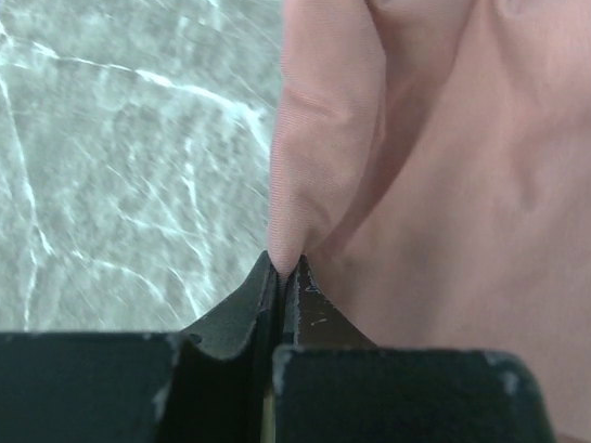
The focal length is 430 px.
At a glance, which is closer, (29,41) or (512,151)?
(512,151)

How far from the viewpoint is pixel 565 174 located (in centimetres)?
15.6

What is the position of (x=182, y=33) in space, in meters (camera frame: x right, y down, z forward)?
(-0.071, -0.120, 0.267)

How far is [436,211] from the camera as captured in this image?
0.573 feet

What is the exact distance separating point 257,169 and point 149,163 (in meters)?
0.079

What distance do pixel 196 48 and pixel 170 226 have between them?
0.368 ft

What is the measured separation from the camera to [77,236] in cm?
29.4

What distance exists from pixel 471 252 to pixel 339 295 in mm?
57

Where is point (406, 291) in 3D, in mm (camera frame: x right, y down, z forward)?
(47, 30, 179)

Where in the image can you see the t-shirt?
(318, 168)

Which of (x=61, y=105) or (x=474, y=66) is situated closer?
(x=474, y=66)

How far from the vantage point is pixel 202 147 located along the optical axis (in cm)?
25.6

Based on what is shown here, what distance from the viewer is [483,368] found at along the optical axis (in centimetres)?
3.2

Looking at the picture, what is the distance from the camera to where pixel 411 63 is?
166 millimetres

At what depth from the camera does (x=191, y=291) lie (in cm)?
25.5

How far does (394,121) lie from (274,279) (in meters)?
0.094

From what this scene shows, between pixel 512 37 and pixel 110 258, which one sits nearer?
pixel 512 37

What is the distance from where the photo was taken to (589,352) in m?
0.153
